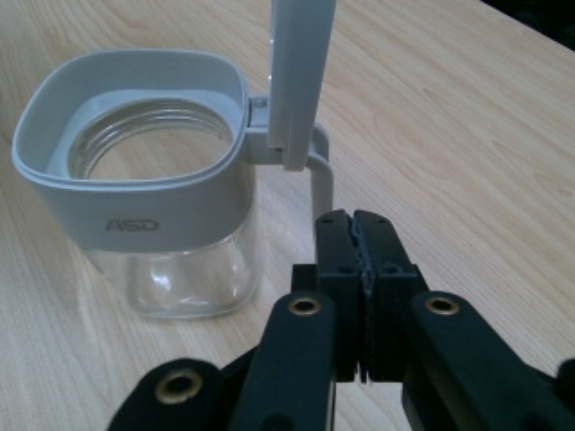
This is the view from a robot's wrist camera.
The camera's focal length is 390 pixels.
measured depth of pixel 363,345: 8.0 cm
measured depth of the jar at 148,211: 12.9 cm
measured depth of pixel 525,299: 21.1 cm
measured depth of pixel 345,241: 9.3 cm
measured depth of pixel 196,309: 20.2 cm
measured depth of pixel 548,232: 23.9 cm
